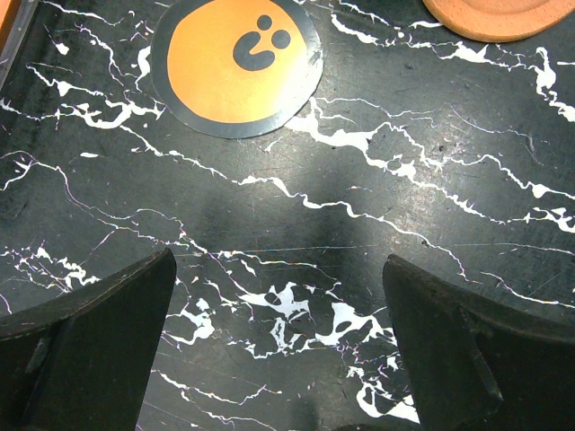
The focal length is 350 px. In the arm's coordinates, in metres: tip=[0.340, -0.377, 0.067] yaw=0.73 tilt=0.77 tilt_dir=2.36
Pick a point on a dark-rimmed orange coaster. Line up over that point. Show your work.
Dark-rimmed orange coaster: at (238, 65)
Spot straight below the gripper: (283, 242)
Gap right in the image ≈ -0.024 m
Gap up in the image ≈ 0.096 m
Image right, in the arm's axes = (cos(yaw), sin(yaw)) = (cos(0.73), sin(0.73)) = (0.745, 0.667)
Image up, in the arm's axes = (-sin(yaw), cos(yaw)) = (-0.667, 0.745)
Move = gap right * image right + gap up * image up = -0.024 * (0.745, 0.667) + 0.096 * (-0.667, 0.745) = (-0.082, 0.056) m
Goal = tip + move = (0.340, -0.377) + (-0.082, 0.056) = (0.258, -0.321) m
Distance to move = sqrt((-0.082)^2 + 0.056^2) = 0.099 m
Lined up to begin with (within 0.02 m)? 0.099 >= 0.02, so no
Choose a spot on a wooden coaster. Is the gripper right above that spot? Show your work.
Wooden coaster: at (480, 20)
Spot straight below the gripper: (283, 242)
Gap right in the image ≈ 0.096 m
Gap up in the image ≈ 0.112 m
Image right, in the arm's axes = (cos(yaw), sin(yaw)) = (cos(0.73), sin(0.73)) = (0.745, 0.667)
Image up, in the arm's axes = (-sin(yaw), cos(yaw)) = (-0.667, 0.745)
Move = gap right * image right + gap up * image up = 0.096 * (0.745, 0.667) + 0.112 * (-0.667, 0.745) = (-0.003, 0.147) m
Goal = tip + move = (0.340, -0.377) + (-0.003, 0.147) = (0.337, -0.230) m
Distance to move = sqrt((-0.003)^2 + 0.147^2) = 0.147 m
Lined up (within 0.02 m)? 0.147 >= 0.02, so no
